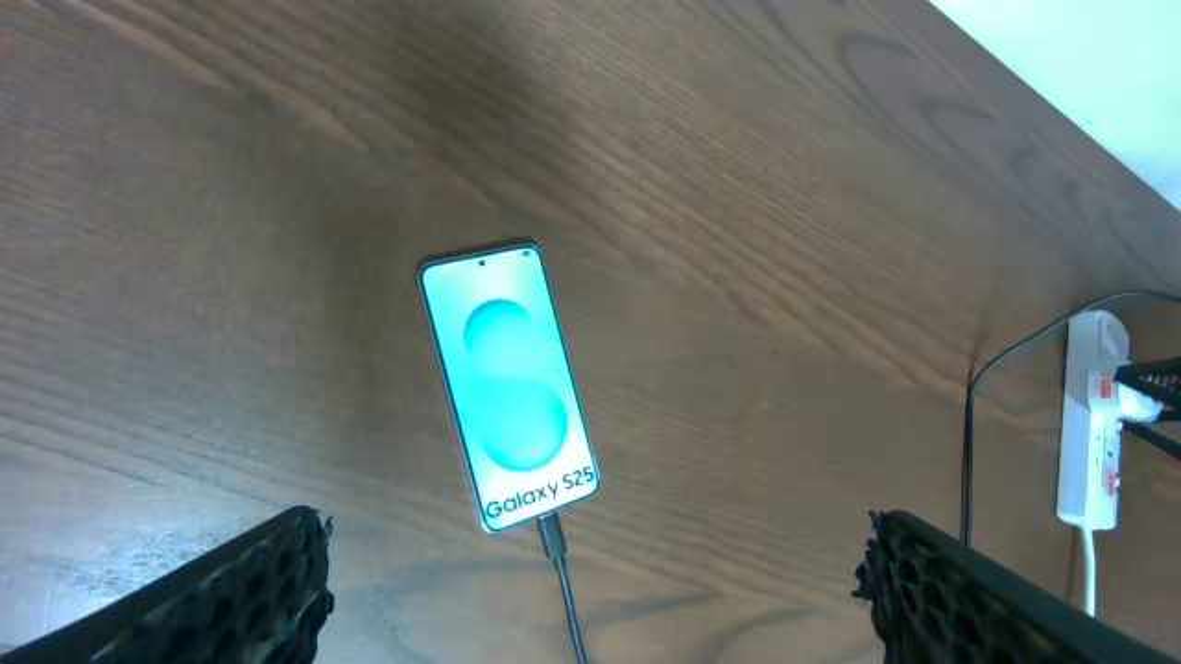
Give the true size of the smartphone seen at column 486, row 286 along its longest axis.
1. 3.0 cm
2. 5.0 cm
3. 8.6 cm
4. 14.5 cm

4

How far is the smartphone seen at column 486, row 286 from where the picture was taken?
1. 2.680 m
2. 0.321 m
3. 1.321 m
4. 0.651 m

2

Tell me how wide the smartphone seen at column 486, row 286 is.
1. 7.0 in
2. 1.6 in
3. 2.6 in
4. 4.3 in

3

